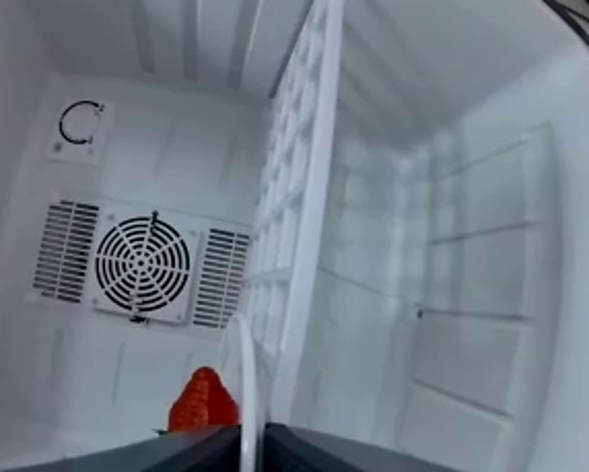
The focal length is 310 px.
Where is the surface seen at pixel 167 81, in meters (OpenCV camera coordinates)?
(-0.114, -0.147, 0.265)

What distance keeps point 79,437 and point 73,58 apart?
345 mm

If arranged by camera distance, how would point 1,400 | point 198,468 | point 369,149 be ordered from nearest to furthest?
point 198,468
point 1,400
point 369,149

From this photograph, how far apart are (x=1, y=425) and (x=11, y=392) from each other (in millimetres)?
32

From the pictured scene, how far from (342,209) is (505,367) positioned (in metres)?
0.199

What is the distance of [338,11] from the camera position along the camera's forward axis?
0.140 meters

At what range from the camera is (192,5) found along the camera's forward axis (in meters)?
0.187

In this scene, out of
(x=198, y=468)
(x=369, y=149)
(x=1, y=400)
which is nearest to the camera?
(x=198, y=468)

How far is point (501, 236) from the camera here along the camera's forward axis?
214 mm

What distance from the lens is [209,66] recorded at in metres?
0.249

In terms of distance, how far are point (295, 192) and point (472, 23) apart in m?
0.171

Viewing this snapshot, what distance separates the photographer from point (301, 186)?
0.129 meters

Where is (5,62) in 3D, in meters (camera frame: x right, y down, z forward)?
(-0.213, -0.142, 0.166)

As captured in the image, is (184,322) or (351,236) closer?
(184,322)

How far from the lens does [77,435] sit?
0.650ft

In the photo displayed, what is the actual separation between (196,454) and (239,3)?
24.9cm

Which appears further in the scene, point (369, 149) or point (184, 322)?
point (369, 149)

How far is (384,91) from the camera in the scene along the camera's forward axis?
10.14 inches

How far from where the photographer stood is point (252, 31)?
21.2 centimetres

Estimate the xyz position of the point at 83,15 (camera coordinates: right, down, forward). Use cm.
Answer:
(-15.4, -17.6, 18.4)

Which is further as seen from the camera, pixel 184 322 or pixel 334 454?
pixel 184 322

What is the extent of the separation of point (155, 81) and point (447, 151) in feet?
0.923

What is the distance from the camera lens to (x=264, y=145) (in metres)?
0.295
